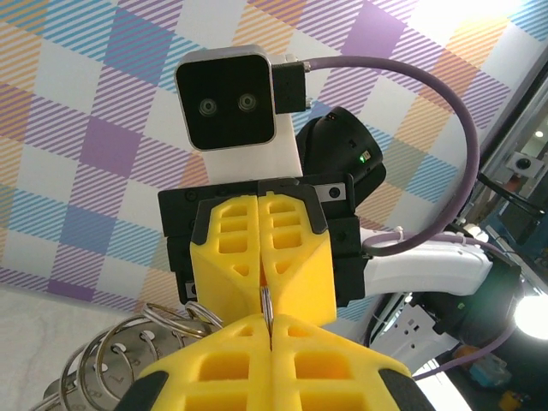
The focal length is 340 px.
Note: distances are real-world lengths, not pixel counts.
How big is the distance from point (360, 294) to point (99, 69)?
1.803 ft

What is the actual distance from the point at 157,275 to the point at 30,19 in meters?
0.488

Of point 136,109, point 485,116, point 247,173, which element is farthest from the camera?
point 485,116

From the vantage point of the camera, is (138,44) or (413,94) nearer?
(138,44)

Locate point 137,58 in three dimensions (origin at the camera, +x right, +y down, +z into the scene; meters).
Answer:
(-0.211, -0.238, 0.536)

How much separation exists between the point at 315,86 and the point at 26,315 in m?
0.635

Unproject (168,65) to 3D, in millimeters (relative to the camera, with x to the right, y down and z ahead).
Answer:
(-165, -231, 546)

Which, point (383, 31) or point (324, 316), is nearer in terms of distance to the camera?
point (324, 316)

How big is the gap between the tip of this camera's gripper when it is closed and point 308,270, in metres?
0.023

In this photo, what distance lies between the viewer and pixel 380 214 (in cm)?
72.8

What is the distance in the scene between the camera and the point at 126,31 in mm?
517

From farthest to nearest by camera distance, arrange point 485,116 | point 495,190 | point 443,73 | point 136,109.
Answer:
1. point 485,116
2. point 443,73
3. point 136,109
4. point 495,190

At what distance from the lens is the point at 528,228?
0.545 metres

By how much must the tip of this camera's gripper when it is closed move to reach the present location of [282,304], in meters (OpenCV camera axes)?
(0.003, -0.007, 0.003)

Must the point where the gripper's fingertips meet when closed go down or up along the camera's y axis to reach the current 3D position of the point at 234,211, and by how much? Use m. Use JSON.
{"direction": "up", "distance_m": 0.033}

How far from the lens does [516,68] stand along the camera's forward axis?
24.93 inches

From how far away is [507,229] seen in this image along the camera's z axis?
1.988ft

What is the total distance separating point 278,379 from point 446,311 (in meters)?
0.416

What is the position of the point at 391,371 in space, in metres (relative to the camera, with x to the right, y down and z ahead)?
(0.023, 0.031, 0.063)

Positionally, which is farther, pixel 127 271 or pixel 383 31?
pixel 127 271

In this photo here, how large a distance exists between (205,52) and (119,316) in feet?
2.203

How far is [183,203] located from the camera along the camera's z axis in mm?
167

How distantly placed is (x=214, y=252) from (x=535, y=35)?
78.2cm

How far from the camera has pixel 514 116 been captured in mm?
654

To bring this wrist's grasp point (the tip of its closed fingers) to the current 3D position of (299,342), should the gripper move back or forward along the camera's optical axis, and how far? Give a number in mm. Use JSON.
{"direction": "back", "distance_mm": 19}

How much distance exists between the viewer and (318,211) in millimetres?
132

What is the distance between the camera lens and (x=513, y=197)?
19.63 inches
